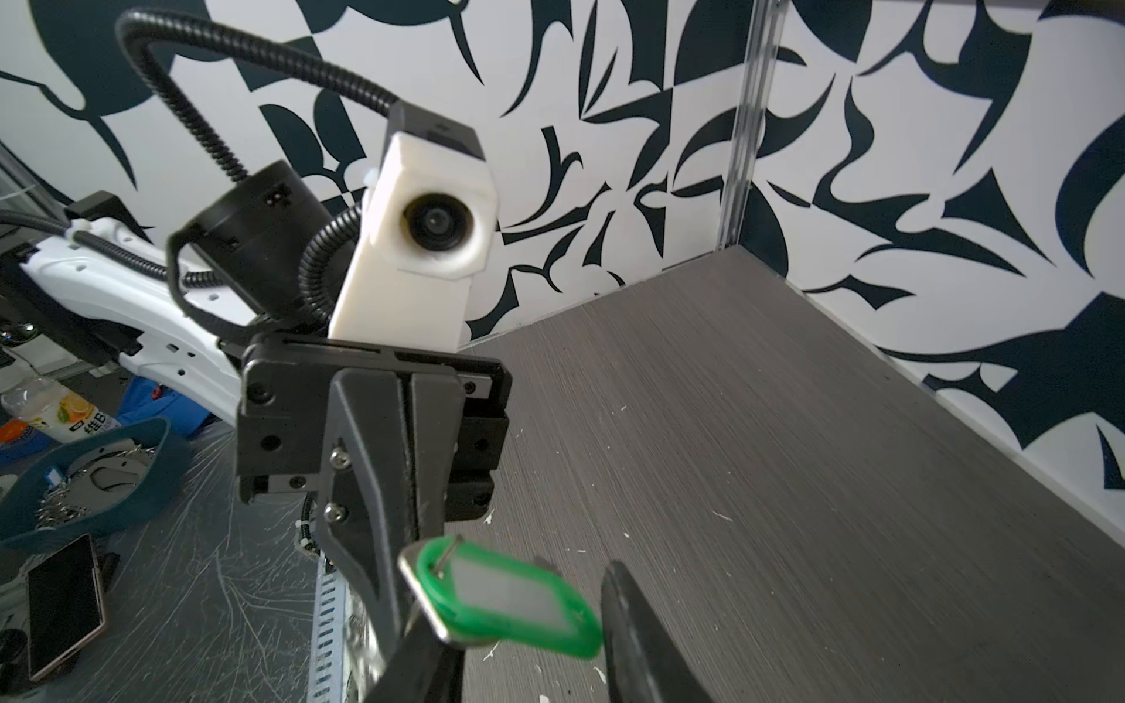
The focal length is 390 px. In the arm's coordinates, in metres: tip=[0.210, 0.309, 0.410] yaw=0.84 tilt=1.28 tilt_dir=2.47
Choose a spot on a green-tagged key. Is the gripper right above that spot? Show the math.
Green-tagged key: at (463, 606)
Where the gripper would land: (531, 580)
Error right in the picture ~ -0.008 m
Error up in the picture ~ -0.011 m
Picture right, in the arm's axes = (cos(yaw), sin(yaw)) = (cos(0.84), sin(0.84)) = (0.667, 0.745)
Picture up, in the arm's axes = (-sin(yaw), cos(yaw)) = (-0.745, 0.667)
Move = error right * picture right + error up * picture up = -0.008 * (0.667, 0.745) + (-0.011) * (-0.745, 0.667) = (0.003, -0.013) m
Goal = tip + move = (0.210, 0.309) + (0.003, -0.013) = (0.213, 0.296) m
Length of the move = sqrt(0.003**2 + (-0.013)**2) = 0.013 m
Lined up (within 0.02 m)? 0.013 < 0.02, so yes
